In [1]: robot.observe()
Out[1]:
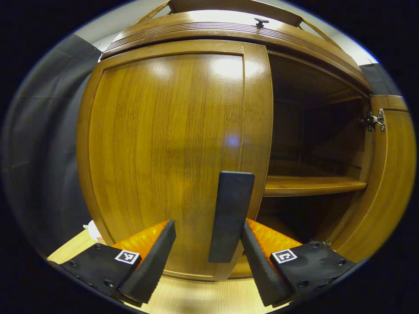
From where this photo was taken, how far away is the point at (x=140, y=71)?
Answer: 13.3cm
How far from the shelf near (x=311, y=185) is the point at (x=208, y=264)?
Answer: 23.6cm
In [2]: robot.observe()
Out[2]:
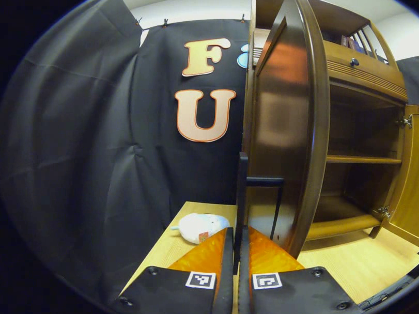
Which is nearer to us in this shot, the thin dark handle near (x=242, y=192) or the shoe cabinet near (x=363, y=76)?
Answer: the thin dark handle
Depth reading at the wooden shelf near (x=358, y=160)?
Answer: 29.9cm
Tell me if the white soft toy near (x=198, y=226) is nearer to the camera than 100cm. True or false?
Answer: true
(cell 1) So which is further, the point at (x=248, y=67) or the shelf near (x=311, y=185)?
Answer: the shelf near (x=311, y=185)
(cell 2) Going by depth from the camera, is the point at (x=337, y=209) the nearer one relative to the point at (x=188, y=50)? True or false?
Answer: true
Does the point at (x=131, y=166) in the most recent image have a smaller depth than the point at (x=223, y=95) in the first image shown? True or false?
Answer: false
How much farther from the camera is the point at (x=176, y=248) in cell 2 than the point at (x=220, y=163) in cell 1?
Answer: 32.6cm
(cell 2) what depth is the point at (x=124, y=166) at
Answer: 80.3cm
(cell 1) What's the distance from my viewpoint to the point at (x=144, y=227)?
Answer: 17.6cm
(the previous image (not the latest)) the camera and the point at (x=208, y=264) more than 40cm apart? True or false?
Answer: false
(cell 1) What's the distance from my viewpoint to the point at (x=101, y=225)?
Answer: 17.9cm
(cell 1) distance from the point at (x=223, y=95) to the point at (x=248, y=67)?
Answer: 5.3cm
